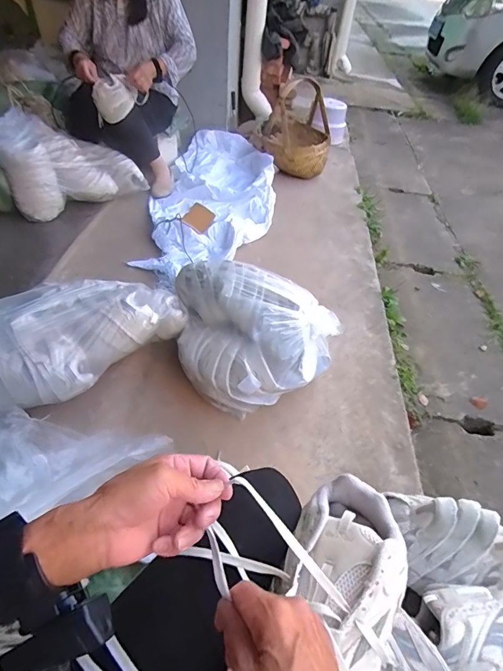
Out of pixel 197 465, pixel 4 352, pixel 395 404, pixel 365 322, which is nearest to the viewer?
pixel 197 465

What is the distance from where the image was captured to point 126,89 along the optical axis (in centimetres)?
152.5

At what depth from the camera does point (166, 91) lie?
1751mm

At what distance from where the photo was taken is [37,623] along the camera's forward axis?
0.882 feet

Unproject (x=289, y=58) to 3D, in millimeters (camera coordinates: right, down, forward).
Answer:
(232, -1666, 2416)

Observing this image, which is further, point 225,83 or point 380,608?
point 225,83

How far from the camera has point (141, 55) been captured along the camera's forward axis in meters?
1.64

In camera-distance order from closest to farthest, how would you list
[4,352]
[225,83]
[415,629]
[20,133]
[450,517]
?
1. [415,629]
2. [450,517]
3. [4,352]
4. [20,133]
5. [225,83]

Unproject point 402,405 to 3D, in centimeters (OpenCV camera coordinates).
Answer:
(38.7, 17.9, 103.0)

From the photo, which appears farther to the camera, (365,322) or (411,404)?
(365,322)

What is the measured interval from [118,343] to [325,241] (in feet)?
3.15

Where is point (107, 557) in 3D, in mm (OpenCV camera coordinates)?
(-100, 154, 279)

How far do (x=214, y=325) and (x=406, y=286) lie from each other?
2.719ft

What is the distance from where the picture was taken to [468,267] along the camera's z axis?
1.59 m

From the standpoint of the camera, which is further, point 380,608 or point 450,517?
point 450,517

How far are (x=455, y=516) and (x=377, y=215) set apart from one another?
4.724ft

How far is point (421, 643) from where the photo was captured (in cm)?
57.2

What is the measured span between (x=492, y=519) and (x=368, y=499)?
0.42 metres

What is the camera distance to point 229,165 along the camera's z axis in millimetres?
2000

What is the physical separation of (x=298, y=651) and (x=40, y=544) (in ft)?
0.58

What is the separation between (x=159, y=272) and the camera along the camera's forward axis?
1.33 metres

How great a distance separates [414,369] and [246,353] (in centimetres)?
53.4

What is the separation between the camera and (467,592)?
2.084 ft
